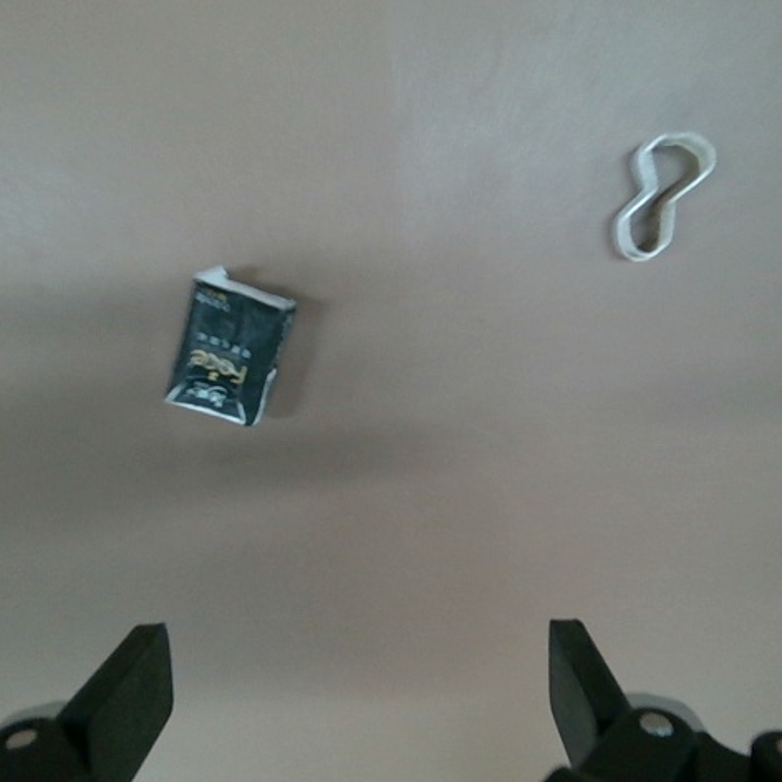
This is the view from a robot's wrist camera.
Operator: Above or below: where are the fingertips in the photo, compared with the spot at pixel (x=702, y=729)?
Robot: Above
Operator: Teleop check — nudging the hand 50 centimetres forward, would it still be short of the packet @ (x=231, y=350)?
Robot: No
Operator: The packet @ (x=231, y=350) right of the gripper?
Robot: No
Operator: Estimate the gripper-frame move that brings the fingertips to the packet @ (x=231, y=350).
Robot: 8.2 centimetres to the left, 6.5 centimetres up, 19.9 centimetres forward
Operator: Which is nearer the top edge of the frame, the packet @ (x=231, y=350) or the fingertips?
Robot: The packet @ (x=231, y=350)
